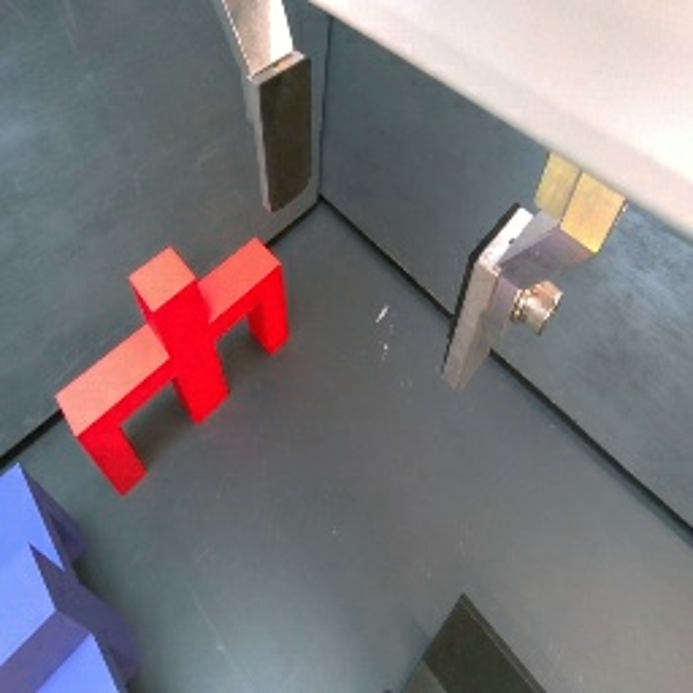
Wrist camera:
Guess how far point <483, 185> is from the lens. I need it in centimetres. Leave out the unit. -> 30.6
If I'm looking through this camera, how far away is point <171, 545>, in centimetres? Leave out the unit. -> 28.2
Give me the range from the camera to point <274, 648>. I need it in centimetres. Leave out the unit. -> 25.4
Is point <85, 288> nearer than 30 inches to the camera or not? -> yes
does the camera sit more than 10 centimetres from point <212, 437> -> yes
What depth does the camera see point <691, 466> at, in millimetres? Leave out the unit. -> 267
